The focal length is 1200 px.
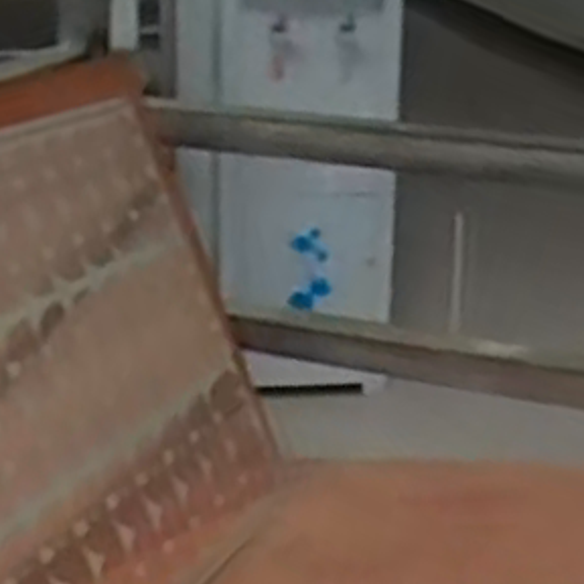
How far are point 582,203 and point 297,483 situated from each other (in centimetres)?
36.5

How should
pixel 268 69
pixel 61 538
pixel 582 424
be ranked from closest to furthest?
pixel 61 538
pixel 582 424
pixel 268 69

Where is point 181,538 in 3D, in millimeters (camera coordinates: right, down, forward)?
(-90, 200, 999)

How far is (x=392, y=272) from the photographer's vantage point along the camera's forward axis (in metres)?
1.875

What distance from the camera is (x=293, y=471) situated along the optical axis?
115.8 centimetres

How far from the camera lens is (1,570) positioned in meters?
0.822

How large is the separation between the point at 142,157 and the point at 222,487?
30.2cm

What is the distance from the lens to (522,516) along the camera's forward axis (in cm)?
102.0

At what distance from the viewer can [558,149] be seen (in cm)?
101.5

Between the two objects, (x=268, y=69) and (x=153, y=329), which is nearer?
(x=153, y=329)

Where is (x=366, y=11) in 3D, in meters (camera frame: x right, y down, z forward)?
(0.110, -0.417, 1.766)

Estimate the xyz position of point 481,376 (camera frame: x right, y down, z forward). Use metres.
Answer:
(0.175, 0.077, 1.119)

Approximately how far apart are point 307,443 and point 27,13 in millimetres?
809

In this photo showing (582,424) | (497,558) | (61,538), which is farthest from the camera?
(582,424)

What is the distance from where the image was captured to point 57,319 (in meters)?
0.922

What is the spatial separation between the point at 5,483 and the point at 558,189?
522mm

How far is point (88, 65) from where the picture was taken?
3.555 feet

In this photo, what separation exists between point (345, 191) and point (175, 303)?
80.2 cm

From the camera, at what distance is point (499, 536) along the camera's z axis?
101.7 cm

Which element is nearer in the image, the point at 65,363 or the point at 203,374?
the point at 65,363

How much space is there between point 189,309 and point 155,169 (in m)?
0.132

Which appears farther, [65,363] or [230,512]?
[230,512]

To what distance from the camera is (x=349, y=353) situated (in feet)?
3.807
